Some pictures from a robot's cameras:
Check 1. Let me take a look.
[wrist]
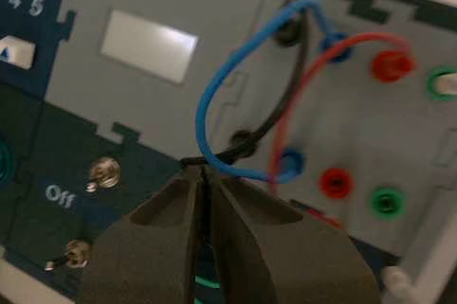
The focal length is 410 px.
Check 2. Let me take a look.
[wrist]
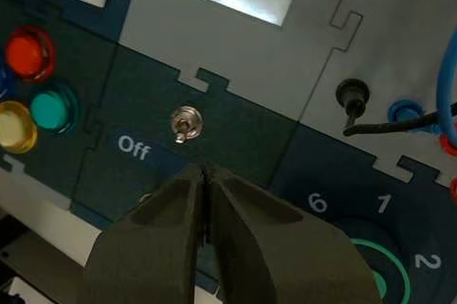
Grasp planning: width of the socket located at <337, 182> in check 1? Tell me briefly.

15 mm

